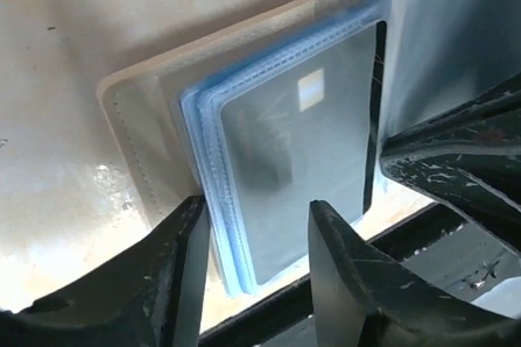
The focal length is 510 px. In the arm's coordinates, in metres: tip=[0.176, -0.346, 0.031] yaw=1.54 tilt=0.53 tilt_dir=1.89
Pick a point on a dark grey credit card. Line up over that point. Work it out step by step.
Dark grey credit card: pixel (311, 148)
Spot straight below the gripper: (241, 195)
Offset right in the picture ≈ 0.026 m
Offset up in the picture ≈ 0.008 m
Picture right, in the arm's axes = (cos(yaw), sin(yaw)) = (cos(1.54), sin(1.54)) = (0.031, 1.000)
Picture up, in the arm's axes = (-sin(yaw), cos(yaw)) = (-1.000, 0.031)
Move = offset right · picture right + offset up · picture up = 0.026 · (0.031, 1.000) + 0.008 · (-1.000, 0.031) = (-0.007, 0.026) m
Goal = tip + move = (0.176, -0.346) + (-0.007, 0.026) = (0.169, -0.320) m
Length of the move = √((-0.007)² + 0.026²) = 0.027 m
Lined up before the move (within 0.02 m)? 0.027 ≥ 0.02, so no
